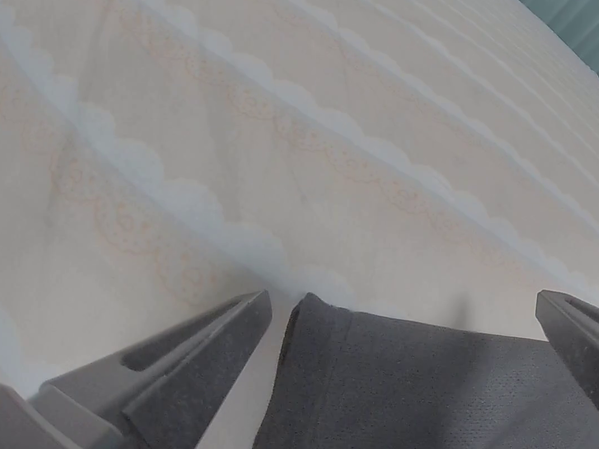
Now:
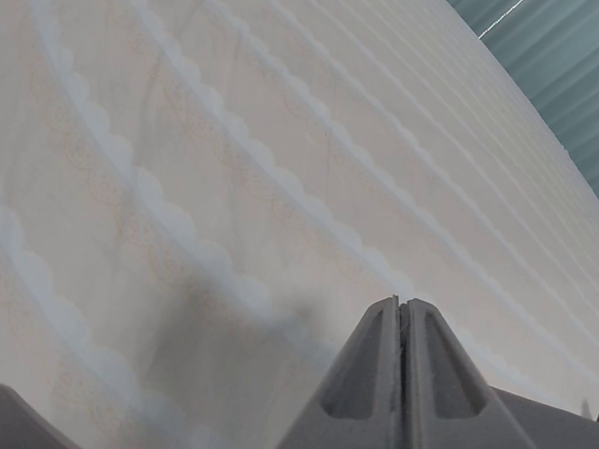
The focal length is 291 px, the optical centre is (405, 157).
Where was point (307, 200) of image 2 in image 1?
[323, 114]
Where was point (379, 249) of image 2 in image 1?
[433, 168]
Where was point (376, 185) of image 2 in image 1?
[410, 93]
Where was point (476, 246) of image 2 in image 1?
[541, 160]
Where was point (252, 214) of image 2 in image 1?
[246, 137]
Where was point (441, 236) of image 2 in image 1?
[501, 150]
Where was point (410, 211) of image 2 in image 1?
[458, 122]
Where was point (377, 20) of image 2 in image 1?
out of view
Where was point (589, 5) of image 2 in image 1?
out of view
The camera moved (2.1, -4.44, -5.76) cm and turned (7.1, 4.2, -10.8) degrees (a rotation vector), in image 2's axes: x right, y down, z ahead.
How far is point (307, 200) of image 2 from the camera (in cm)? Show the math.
Match in image 1: (323, 114)
Lens distortion: small
With the camera's turn undone = (323, 114) rotated by (-7.1, -4.2, 10.8) degrees = (307, 133)
Disparity in y = 133 - 200 = -67 px
Pixels from centre = 133 - 157 = -24 px
Depth = (focal length * move down - pixels from centre * move ahead) / disparity = (291 * (-4.44) - (-24) * (-5.76)) / (-67) = (-1292.04 - 138.24) / (-67) = -1430.28 / (-67) = 21.3 cm
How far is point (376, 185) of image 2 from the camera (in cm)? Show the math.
Match in image 1: (410, 93)
Lens distortion: small
With the camera's turn undone = (410, 93) rotated by (-7.1, -4.2, 10.8) degrees = (397, 130)
Disparity in y = 130 - 185 = -55 px
Pixels from centre = 130 - 157 = -27 px
Depth = (focal length * move down - pixels from centre * move ahead) / disparity = (291 * (-4.44) - (-27) * (-5.76)) / (-55) = (-1292.04 - 155.52) / (-55) = -1447.56 / (-55) = 26.3 cm
